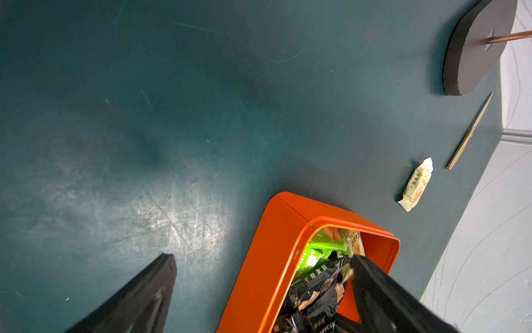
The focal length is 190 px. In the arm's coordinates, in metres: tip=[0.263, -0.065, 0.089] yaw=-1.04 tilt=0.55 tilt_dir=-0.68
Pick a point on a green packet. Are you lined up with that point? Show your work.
Green packet: pixel (331, 239)
Where the gripper would land: (218, 201)
Error right in the image ≈ 0.098 m
Error up in the image ≈ -0.046 m
Image right, in the arm's axes = (cos(yaw), sin(yaw)) = (cos(-1.04), sin(-1.04)) = (0.506, -0.862)
Image up, in the arm's axes = (-sin(yaw), cos(yaw)) = (0.862, 0.506)
Move = error right · image right + error up · image up = 0.098 · (0.506, -0.862) + (-0.046) · (0.862, 0.506) = (0.010, -0.108) m
Goal = tip + move = (0.263, -0.065) + (0.010, -0.108) = (0.273, -0.173) m
Length of the move = √(0.010² + (-0.108)²) = 0.108 m
Lined up (within 0.02 m)? 0.108 ≥ 0.02, so no
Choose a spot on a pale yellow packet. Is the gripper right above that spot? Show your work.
Pale yellow packet: pixel (420, 178)
Where the gripper would land: (218, 201)
Error right in the image ≈ 0.345 m
Error up in the image ≈ -0.042 m (measured parallel to the ground, though from here the point appears above the landing spot)
Image right, in the arm's axes = (cos(yaw), sin(yaw)) = (cos(-1.04), sin(-1.04)) = (0.506, -0.862)
Image up, in the arm's axes = (-sin(yaw), cos(yaw)) = (0.862, 0.506)
Move = error right · image right + error up · image up = 0.345 · (0.506, -0.862) + (-0.042) · (0.862, 0.506) = (0.138, -0.319) m
Goal = tip + move = (0.263, -0.065) + (0.138, -0.319) = (0.401, -0.384) m
Length of the move = √(0.138² + (-0.319)²) = 0.348 m
Lined up (within 0.02 m)? 0.348 ≥ 0.02, so no
